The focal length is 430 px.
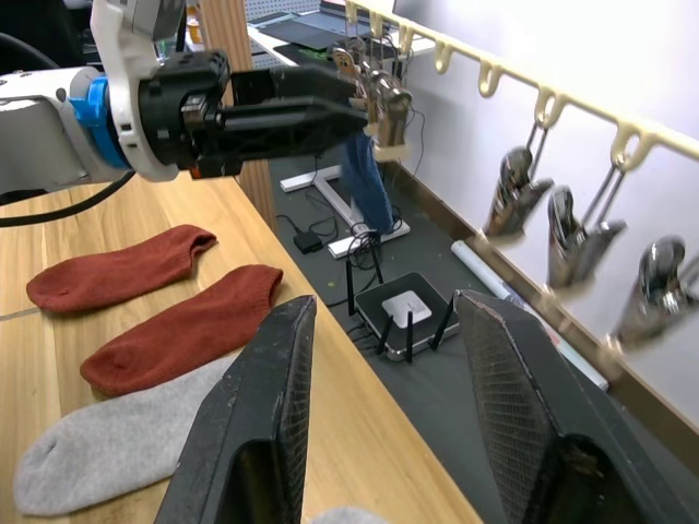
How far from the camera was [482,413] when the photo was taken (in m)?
0.088

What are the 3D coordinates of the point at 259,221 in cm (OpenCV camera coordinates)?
(-11.2, -4.8, 53.5)

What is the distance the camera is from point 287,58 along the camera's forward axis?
3.635 ft

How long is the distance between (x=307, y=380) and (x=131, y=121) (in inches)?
7.29

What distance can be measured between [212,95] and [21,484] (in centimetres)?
31.2

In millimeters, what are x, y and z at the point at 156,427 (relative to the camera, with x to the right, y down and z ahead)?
(-151, 132, 334)

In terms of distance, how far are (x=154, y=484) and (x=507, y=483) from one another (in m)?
0.317

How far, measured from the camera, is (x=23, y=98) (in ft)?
0.680

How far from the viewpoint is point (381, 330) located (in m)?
1.112

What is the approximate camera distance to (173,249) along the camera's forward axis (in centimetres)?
48.8

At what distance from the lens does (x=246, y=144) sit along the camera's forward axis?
221 mm

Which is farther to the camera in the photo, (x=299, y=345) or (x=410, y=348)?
(x=410, y=348)

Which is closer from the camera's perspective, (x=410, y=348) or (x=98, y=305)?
(x=98, y=305)

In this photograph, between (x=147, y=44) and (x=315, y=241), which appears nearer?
(x=147, y=44)

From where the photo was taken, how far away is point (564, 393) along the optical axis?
6.3cm

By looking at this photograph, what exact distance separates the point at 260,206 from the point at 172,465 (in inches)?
15.55

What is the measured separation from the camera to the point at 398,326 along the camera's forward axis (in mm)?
1119
